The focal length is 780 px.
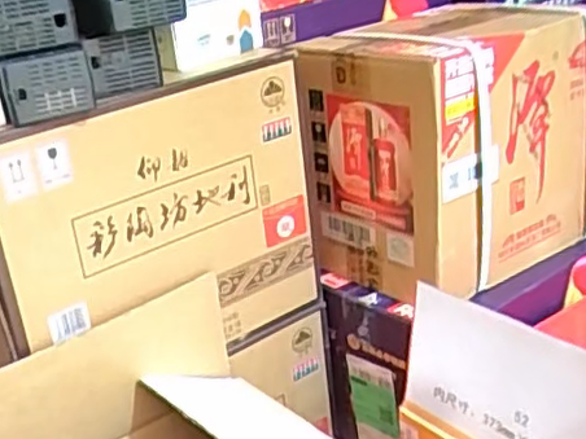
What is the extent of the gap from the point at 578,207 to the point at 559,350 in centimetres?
37.8

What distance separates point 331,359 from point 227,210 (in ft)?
0.913

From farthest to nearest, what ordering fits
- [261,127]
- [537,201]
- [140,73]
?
[537,201]
[261,127]
[140,73]

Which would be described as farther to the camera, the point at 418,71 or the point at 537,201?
the point at 537,201

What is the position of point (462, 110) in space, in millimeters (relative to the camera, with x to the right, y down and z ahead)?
(174, -113, 830)

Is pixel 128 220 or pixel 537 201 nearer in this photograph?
pixel 128 220

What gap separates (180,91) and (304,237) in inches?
9.84

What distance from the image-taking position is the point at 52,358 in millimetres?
724

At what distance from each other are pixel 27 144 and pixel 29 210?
0.062 m

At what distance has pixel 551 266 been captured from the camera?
97.5cm

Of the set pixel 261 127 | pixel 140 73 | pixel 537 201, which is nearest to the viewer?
pixel 140 73

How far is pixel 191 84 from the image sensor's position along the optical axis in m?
0.787

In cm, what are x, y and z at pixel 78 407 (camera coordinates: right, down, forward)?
(-21.2, 18.6, 75.8)

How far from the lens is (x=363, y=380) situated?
0.988 meters

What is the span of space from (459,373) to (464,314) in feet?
0.194

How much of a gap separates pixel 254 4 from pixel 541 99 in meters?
0.337

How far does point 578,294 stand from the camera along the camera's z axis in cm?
98.8

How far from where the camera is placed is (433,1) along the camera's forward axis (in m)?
1.106

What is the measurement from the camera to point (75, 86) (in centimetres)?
68.0

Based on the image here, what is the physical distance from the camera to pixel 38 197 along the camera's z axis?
700mm

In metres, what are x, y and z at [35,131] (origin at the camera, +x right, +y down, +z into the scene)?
(-0.229, -0.079, 0.681)

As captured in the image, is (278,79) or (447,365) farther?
(278,79)

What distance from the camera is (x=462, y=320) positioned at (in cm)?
75.5
